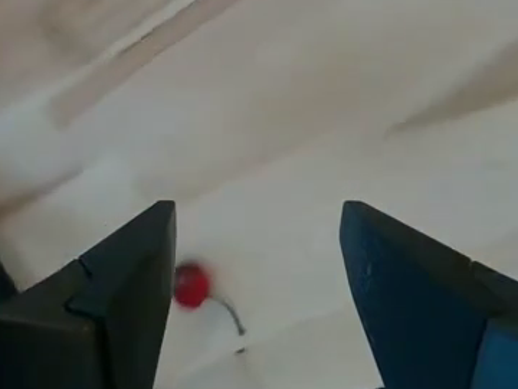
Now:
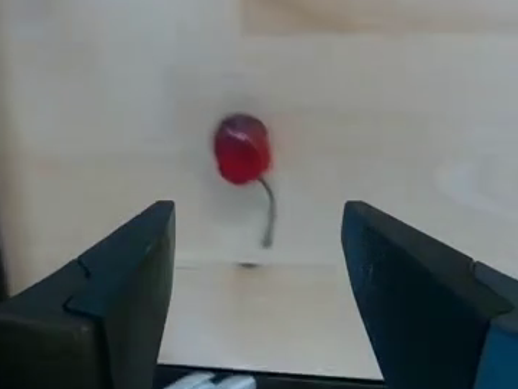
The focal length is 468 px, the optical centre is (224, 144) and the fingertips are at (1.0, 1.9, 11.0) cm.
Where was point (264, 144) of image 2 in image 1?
[199, 280]
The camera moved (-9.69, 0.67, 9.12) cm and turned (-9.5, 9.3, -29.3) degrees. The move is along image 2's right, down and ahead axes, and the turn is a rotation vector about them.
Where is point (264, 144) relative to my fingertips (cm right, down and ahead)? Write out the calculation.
Match in image 1: (199, 280)
Lens distortion: small
Without the rotation = (199, 280) rotated by (9.5, -9.3, 29.3) degrees = (82, 157)
Shift in x = 82 - 264 = -182 px
Pixels from centre = 82 - 224 = -142 px
Depth = (focal length * move right - pixels from centre * move ahead) / shift = (468 * (-9.69) - (-142) * 9.12) / (-182) = (-4534.92 - (-1295.04)) / (-182) = -3239.88 / (-182) = 17.8 cm
Right of the camera = (x - centre x) * depth / focal length = (264 - 224) * 17.8 / 468 = 1.5 cm
Down from the camera = (y - centre y) * depth / focal length = (144 - 144) * 17.8 / 468 = 0.0 cm
Offset = (right, down, depth) - fingertips = (1.5, 0.0, 17.8) - (1.0, 1.9, 11.0) = (0.5, -1.9, 6.8) cm
Would closing now pinch that exact spot? no
